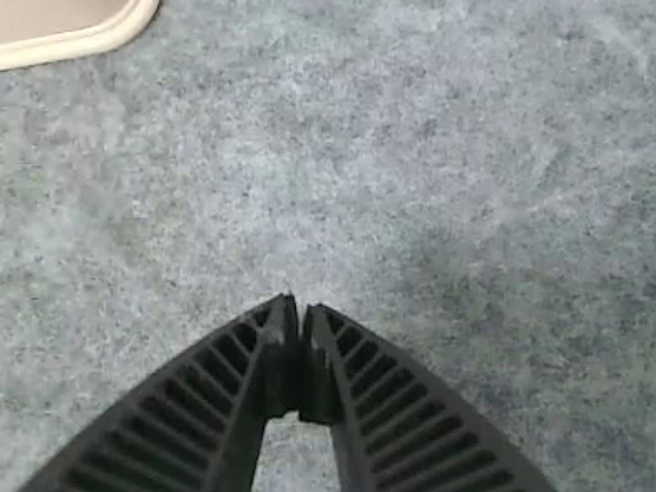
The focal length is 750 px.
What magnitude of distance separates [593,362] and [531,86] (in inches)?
2.59

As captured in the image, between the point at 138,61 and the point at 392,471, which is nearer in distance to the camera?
the point at 392,471

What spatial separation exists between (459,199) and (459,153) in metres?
0.012

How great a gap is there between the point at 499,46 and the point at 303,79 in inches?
1.95

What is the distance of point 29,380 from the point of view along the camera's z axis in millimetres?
181

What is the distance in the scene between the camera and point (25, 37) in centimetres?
20.3

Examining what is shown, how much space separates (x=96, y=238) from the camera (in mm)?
189

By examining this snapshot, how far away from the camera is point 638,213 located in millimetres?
163

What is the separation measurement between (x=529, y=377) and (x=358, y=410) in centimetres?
6.3

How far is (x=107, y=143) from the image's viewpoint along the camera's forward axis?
0.643ft

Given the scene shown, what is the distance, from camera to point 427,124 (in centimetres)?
18.0

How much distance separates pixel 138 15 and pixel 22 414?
0.344 feet

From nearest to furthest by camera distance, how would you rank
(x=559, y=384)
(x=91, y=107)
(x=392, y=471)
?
(x=392, y=471), (x=559, y=384), (x=91, y=107)

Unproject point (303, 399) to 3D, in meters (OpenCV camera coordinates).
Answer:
(-0.004, 0.025, 0.127)

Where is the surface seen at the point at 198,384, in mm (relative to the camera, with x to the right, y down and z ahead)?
(-19, 20, 113)

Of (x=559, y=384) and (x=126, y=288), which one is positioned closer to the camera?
(x=559, y=384)

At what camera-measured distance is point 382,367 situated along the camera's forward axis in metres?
0.117

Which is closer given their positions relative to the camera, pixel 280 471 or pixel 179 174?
pixel 280 471

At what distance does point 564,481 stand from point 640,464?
0.015m

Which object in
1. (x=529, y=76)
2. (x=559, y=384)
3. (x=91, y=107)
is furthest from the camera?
(x=91, y=107)

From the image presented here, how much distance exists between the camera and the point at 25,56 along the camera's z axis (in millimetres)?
205

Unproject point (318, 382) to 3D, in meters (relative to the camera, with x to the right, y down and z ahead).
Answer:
(-0.001, 0.021, 0.121)

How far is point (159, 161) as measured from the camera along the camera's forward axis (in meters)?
0.192
